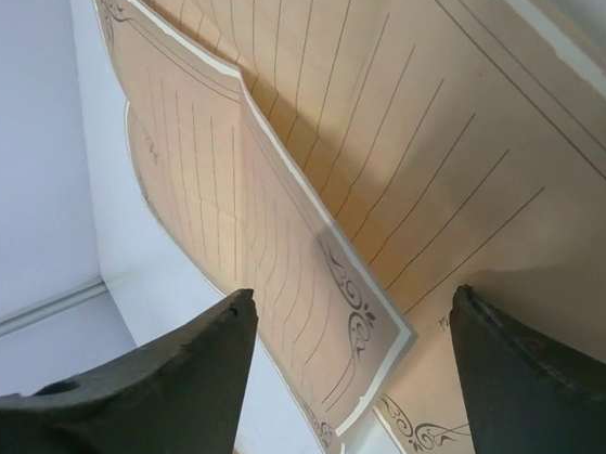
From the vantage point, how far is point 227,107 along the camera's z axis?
21.6 cm

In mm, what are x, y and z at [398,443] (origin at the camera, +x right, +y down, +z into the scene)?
(45, 102, 213)

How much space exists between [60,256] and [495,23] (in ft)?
2.796

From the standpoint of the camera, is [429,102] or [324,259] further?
[324,259]

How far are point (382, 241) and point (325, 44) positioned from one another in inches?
2.74

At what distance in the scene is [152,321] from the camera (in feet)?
2.192

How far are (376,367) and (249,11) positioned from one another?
0.139 metres

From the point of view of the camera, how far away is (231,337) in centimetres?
11.9

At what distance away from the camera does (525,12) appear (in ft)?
0.323

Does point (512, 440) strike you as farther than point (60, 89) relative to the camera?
No

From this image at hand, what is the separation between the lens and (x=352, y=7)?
13.8 cm

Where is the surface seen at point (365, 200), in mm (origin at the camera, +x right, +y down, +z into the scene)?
(23, -9, 168)

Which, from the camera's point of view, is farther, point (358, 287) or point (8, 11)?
point (8, 11)

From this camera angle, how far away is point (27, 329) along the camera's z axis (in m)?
0.941

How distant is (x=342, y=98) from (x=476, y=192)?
58 mm

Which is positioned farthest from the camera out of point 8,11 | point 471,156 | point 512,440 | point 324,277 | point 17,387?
point 17,387

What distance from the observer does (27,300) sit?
91.3 centimetres

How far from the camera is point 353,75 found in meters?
0.150

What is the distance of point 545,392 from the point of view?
2.79 inches

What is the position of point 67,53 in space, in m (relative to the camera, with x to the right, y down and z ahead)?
(-0.222, -0.165, 0.477)

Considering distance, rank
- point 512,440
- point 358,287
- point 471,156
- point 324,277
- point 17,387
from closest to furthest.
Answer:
1. point 512,440
2. point 471,156
3. point 358,287
4. point 324,277
5. point 17,387

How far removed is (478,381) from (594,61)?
7.7 cm

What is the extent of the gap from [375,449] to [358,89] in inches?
7.15
